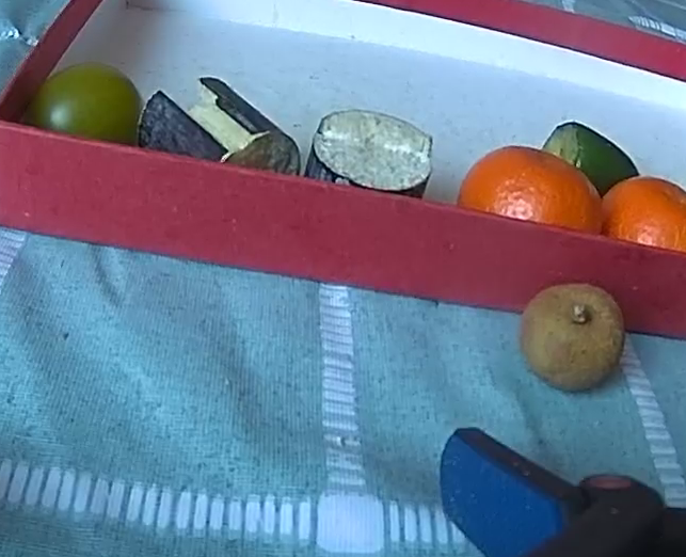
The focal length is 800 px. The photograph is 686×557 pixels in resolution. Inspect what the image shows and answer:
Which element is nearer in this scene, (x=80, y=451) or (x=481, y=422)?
(x=80, y=451)

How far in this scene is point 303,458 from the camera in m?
0.170

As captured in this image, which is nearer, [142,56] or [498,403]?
[498,403]

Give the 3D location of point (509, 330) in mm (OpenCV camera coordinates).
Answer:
(48, 15, 222)

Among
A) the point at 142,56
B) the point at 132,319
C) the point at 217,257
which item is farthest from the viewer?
the point at 142,56

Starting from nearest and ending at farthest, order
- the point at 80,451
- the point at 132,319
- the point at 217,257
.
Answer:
1. the point at 80,451
2. the point at 132,319
3. the point at 217,257

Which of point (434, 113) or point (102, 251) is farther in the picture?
point (434, 113)

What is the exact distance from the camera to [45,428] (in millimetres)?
159

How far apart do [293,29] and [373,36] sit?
3.8 cm

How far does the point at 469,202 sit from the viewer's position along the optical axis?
0.728ft

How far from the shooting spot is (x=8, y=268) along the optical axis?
19.5 centimetres

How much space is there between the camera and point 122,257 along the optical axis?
0.210 metres

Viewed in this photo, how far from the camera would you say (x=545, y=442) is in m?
0.192

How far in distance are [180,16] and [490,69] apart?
14.6 cm

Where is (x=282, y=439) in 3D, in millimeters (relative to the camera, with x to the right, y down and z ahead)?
(-13, 35, 173)

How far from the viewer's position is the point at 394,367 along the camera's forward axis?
20.1cm

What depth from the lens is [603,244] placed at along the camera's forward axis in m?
0.206

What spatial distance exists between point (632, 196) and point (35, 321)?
177 mm

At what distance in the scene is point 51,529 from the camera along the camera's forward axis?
0.461 feet

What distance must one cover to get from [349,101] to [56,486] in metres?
0.200

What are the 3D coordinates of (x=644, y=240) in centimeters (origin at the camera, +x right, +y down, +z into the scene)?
(9.2, -1.0, 22.8)

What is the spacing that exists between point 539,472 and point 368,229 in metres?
0.096

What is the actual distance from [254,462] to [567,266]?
0.102m
